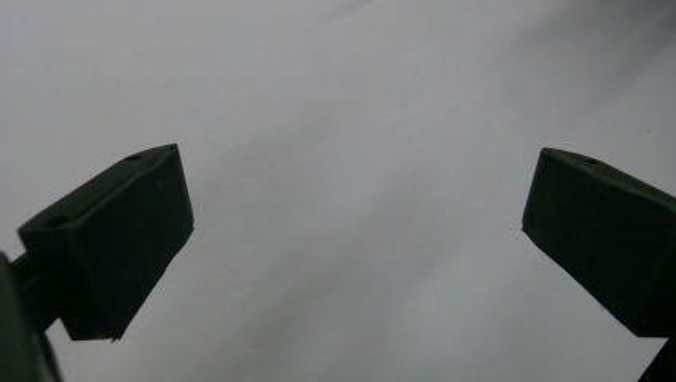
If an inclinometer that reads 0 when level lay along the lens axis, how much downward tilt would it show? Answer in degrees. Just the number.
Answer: 62
